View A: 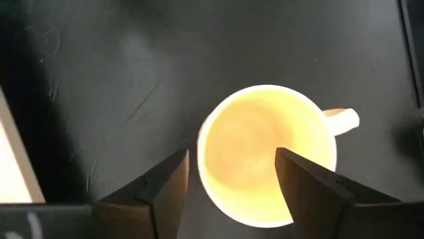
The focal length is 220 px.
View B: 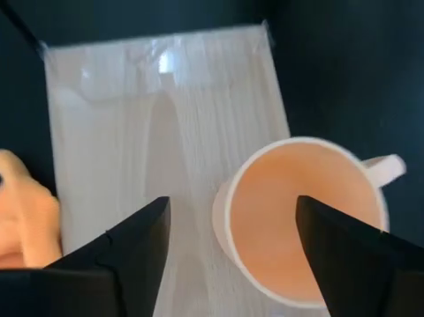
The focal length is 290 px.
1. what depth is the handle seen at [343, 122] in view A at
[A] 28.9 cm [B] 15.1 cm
[B]
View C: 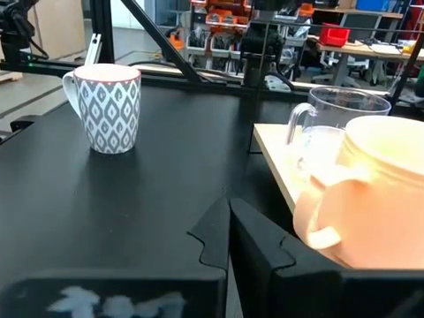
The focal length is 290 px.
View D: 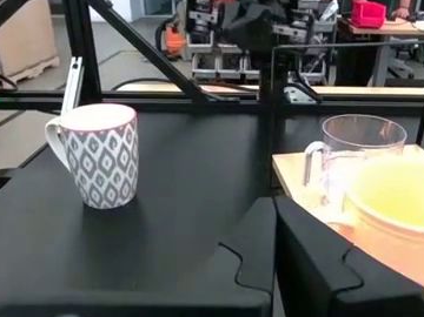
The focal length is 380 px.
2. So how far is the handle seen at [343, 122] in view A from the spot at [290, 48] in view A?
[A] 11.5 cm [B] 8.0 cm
[A]
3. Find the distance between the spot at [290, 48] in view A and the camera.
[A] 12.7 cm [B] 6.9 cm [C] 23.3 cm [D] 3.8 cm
[C]
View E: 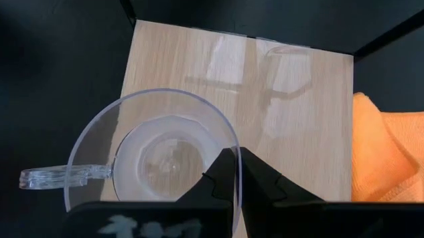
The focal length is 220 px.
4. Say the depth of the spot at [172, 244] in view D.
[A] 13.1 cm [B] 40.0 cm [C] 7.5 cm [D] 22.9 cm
[B]
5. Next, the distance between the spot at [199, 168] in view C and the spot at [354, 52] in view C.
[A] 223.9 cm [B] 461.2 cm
[A]
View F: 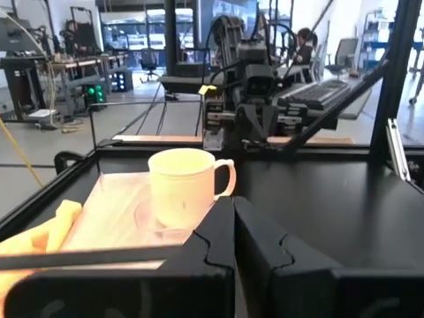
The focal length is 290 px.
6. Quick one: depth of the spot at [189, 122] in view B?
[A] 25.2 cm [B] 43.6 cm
[A]
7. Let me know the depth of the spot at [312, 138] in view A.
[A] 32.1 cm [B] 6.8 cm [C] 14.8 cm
[C]
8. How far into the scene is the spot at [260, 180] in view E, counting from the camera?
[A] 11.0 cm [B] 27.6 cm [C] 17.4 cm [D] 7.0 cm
[D]
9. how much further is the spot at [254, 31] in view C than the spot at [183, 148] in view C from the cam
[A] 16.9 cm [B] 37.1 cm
[A]
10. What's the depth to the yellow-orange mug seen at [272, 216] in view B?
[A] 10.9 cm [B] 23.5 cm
[B]
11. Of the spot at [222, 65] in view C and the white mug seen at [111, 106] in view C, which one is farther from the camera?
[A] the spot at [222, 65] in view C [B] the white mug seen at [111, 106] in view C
[A]
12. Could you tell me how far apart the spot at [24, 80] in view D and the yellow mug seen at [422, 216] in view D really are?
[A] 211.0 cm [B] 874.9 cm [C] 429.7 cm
[C]
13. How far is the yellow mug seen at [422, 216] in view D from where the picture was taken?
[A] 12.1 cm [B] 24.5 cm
[B]
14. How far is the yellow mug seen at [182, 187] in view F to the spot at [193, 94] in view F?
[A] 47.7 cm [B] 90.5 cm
[B]
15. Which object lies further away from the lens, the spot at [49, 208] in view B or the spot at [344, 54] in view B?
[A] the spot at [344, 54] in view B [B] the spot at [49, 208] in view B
[A]
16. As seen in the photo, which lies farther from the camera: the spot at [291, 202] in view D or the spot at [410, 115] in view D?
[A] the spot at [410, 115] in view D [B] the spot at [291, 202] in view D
[A]
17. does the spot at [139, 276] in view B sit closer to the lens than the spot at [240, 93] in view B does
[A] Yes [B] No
[A]
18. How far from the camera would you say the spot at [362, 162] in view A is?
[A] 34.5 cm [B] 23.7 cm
[B]
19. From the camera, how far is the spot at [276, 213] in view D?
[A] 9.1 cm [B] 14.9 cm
[A]
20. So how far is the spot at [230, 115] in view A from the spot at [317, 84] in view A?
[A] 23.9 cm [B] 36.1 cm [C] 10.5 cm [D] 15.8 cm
[C]
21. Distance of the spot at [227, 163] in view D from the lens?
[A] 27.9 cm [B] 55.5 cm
[B]
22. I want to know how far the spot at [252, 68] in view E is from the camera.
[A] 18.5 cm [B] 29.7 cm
[A]
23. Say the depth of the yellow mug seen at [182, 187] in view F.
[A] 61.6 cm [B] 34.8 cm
[B]
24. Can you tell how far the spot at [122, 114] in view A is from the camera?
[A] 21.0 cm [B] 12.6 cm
[A]
